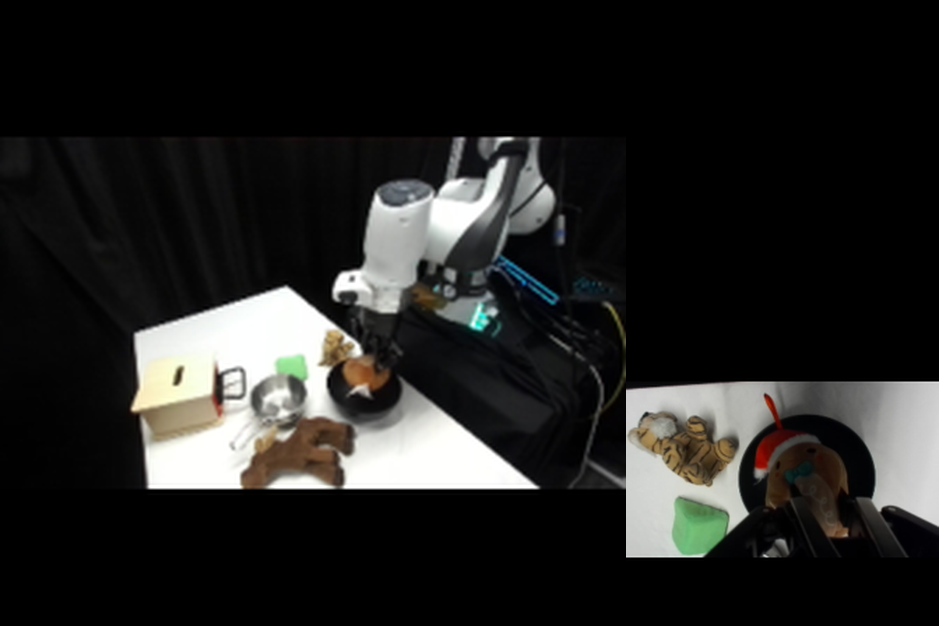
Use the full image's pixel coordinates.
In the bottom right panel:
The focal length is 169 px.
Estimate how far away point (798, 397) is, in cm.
24.6
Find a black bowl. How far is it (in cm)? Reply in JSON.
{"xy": [860, 449], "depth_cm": 20.9}
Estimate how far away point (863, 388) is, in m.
0.236
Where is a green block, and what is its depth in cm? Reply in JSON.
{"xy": [698, 523], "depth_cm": 26.9}
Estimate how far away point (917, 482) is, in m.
0.265
